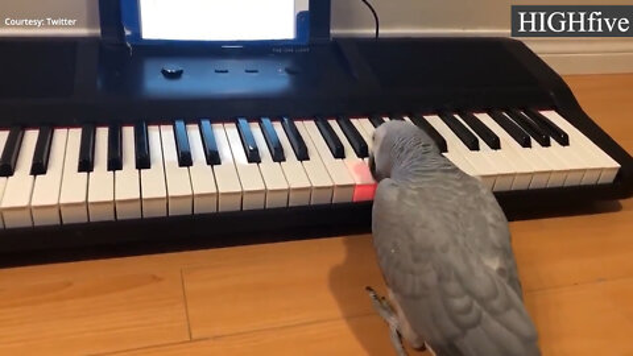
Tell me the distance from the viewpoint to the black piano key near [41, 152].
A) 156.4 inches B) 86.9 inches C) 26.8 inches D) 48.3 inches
D
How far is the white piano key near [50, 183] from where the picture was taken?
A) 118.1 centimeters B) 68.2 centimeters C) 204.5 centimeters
A
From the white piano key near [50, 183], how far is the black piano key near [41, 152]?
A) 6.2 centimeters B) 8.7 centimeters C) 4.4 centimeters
A
